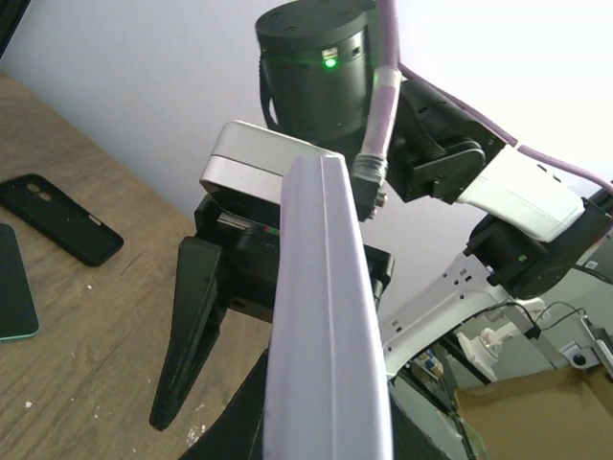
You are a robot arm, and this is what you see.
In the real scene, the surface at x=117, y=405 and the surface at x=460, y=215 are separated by 65cm, point to point.
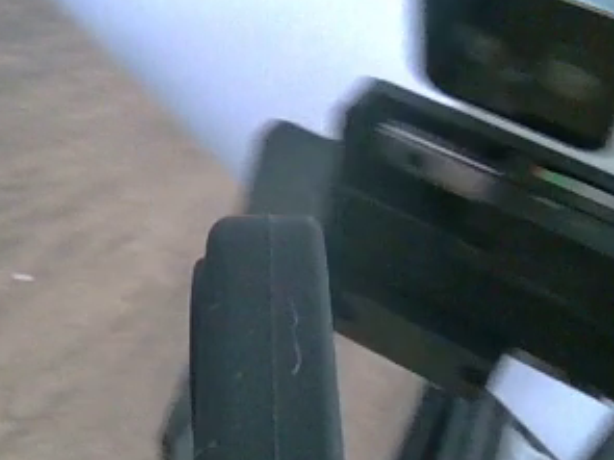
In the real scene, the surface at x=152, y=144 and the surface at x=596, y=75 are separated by 56cm, point to point.
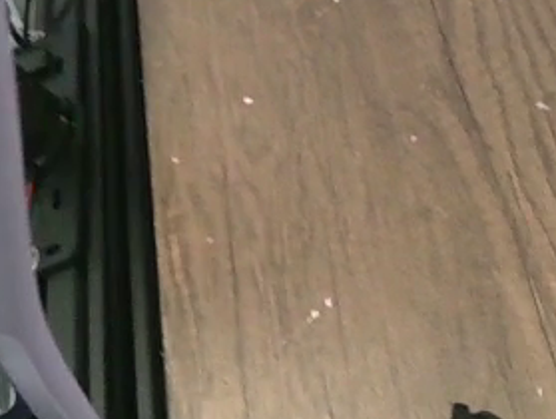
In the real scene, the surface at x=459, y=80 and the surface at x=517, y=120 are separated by 4cm, point to point.
